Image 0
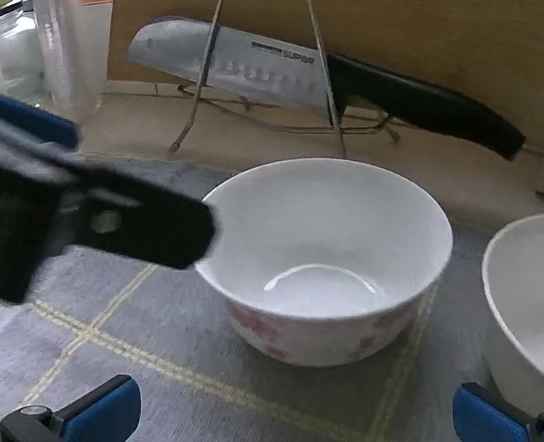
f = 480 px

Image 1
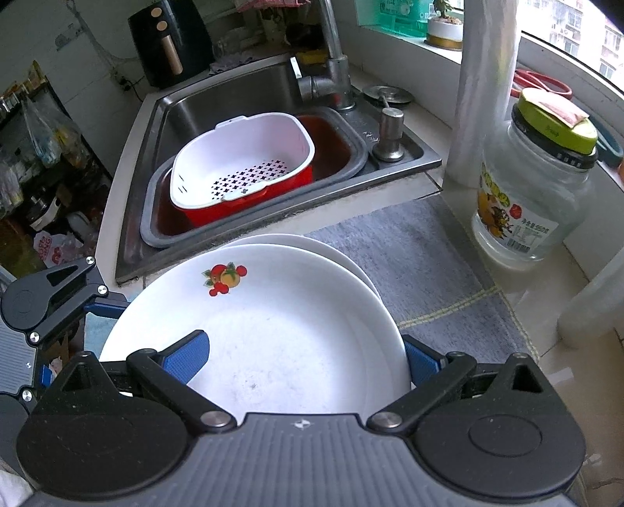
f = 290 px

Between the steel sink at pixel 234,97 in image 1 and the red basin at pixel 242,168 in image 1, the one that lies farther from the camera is the steel sink.
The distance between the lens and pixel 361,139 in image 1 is 363mm.
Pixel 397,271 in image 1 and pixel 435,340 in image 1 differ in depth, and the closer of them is pixel 435,340 in image 1.
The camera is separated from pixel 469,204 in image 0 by 303mm.
